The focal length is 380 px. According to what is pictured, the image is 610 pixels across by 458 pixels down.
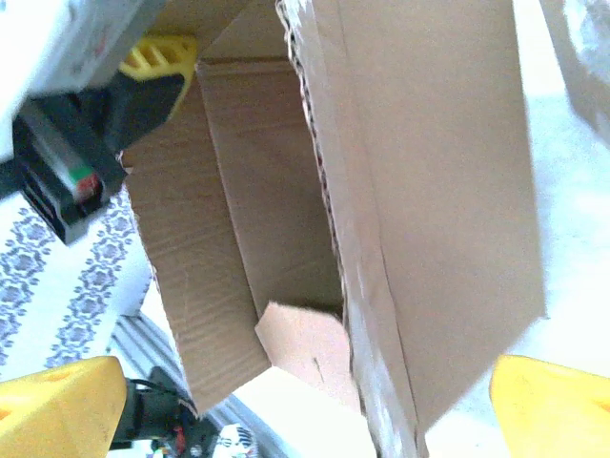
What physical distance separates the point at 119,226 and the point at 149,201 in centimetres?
61.8

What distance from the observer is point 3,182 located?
127 millimetres

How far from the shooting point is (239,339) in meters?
0.268

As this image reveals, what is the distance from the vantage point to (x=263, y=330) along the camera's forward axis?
0.871ft

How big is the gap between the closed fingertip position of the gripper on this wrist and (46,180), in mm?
103

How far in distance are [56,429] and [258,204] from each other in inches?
8.30

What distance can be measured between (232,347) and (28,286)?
0.618m

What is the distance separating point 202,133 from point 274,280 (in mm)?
116

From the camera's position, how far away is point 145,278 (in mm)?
826

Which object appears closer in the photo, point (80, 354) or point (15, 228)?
point (15, 228)

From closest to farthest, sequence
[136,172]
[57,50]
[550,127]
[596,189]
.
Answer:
[57,50] → [136,172] → [596,189] → [550,127]

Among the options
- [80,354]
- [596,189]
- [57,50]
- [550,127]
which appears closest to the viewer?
[57,50]

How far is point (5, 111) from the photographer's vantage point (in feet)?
0.342

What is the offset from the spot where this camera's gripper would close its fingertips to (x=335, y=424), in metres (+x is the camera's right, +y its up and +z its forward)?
(0.031, -0.163, 0.294)

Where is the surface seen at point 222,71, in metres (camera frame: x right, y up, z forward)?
(-0.055, 0.107, 0.246)

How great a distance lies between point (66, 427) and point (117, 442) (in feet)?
1.650

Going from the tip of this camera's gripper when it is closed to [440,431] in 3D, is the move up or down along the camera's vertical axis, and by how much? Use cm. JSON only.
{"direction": "down", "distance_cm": 13.5}

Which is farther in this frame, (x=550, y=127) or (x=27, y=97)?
(x=550, y=127)

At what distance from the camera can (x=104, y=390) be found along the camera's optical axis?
0.086 metres

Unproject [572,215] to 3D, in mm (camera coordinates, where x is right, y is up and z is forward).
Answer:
(218, 15, 302)

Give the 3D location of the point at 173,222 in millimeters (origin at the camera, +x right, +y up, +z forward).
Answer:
(-82, 6, 235)

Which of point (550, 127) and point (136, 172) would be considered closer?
point (136, 172)

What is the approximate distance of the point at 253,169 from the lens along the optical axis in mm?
269

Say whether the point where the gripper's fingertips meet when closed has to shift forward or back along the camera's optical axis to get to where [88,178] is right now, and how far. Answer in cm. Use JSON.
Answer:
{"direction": "forward", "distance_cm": 2.8}

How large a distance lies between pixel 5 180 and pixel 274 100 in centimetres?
18.8

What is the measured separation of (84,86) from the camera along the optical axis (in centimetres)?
12.0

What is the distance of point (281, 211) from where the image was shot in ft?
0.935
